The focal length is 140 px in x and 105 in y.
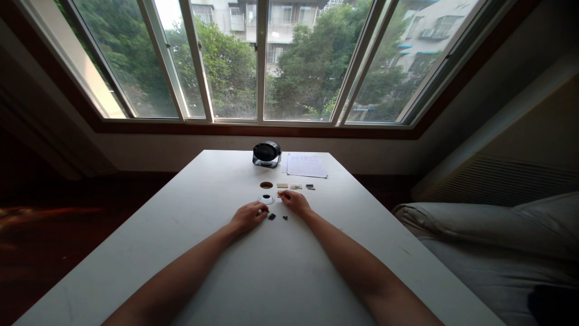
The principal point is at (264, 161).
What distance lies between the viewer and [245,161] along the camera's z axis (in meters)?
0.889

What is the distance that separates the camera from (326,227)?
38.7cm

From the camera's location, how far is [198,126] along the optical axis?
140.4 centimetres

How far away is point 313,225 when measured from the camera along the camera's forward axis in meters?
0.412

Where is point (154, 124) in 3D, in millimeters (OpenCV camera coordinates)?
(-1100, -496, 1411)

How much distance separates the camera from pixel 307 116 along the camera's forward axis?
23.729 feet

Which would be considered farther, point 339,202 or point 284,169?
point 284,169

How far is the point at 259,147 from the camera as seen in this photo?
29.87 inches

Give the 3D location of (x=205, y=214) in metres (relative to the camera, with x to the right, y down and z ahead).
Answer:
(-0.211, 0.247, 0.504)

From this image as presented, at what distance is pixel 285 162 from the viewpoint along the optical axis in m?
0.863

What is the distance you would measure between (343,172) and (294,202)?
0.451 meters

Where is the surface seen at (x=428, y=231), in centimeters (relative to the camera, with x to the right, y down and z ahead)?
(97.8, 54.6, 83.9)

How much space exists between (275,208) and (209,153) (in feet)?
2.383

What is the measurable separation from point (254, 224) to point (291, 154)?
2.196 ft

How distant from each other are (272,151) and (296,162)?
8.43 inches

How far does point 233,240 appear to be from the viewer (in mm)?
387

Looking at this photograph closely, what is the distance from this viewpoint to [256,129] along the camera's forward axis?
1490 mm

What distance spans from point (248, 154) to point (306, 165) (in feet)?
1.303

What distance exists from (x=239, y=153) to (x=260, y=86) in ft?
2.414
